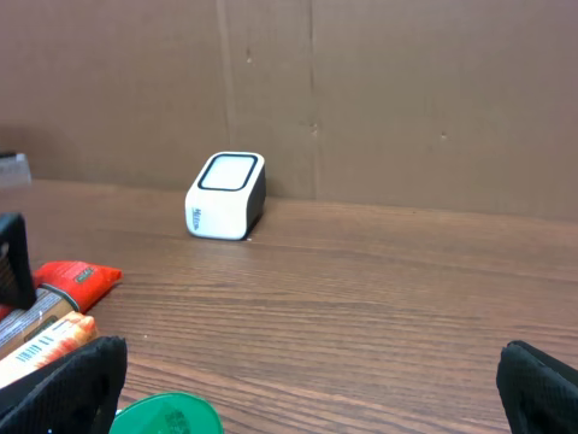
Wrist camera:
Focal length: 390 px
Prompt: Depth to the point at (388, 65), please.
Response: about 53.8 centimeters

Prompt: What depth would a depth sensor at the camera report for the point at (406, 283)?
Response: about 43.0 centimeters

Prompt: How much distance separates the camera from the point at (45, 216)?
Response: about 65.1 centimeters

Prompt: Along the viewing direction, how far away is the point at (187, 375)?
Response: about 33.1 centimeters

Prompt: Estimate, in the real 3D scene, the distance from the point at (387, 315) to the point at (440, 349).
Response: about 6.1 centimeters

Prompt: Check whether the distance from the camera to the point at (387, 315) is below 60 centimeters.
Response: yes

Prompt: Camera distance of the point at (440, 349)?
Response: about 33.9 centimeters

Prompt: what's the real distance the point at (388, 65) to the point at (243, 256)
Response: about 32.9 centimeters

